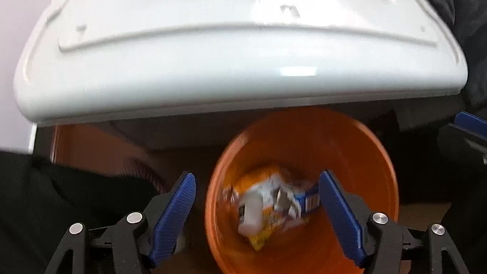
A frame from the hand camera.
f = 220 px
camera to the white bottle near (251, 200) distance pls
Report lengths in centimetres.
approx. 40.8 centimetres
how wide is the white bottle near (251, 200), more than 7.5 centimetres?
no
